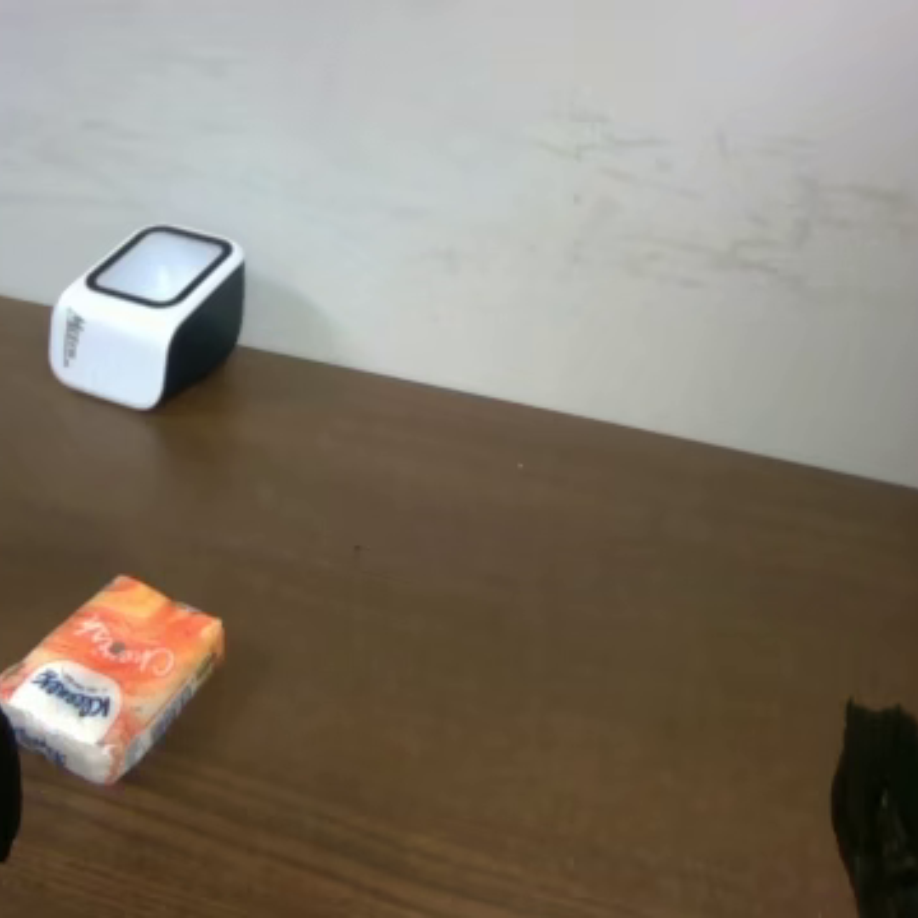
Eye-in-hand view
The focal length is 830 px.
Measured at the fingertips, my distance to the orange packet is 23.0 cm.
